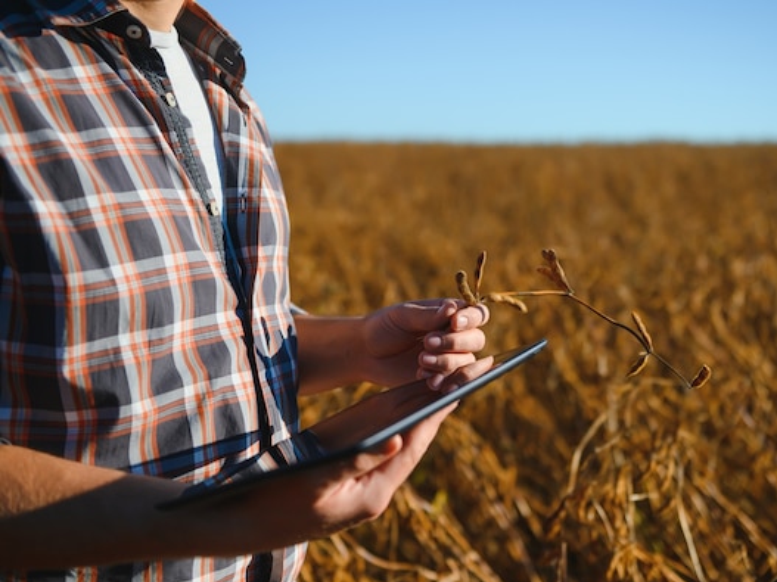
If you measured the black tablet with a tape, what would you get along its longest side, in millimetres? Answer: ~271 millimetres
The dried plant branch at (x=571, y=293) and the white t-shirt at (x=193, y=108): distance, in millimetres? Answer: ~302 millimetres
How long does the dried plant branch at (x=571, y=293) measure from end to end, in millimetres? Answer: ~162 millimetres
